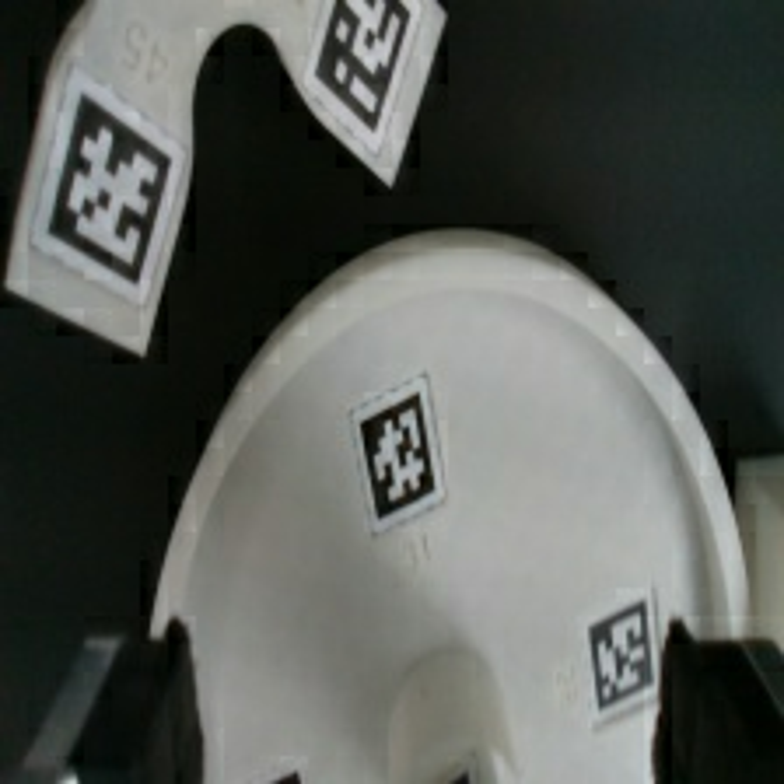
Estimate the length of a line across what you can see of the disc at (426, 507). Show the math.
Actual span ≈ 16.5 cm
Edges: (183, 507), (729, 507)
Apparent span = 729 - 183 = 546 px
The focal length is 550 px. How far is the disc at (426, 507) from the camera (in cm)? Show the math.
Distance = focal length × actual span / apparent span = 550 × 16.5 / 546 = 16.6 cm
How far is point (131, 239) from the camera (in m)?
0.131
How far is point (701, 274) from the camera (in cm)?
17.6
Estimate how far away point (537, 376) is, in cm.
17.3
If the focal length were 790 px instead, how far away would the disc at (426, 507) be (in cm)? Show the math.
Distance = focal length × actual span / apparent span = 790 × 16.5 / 546 = 23.9 cm
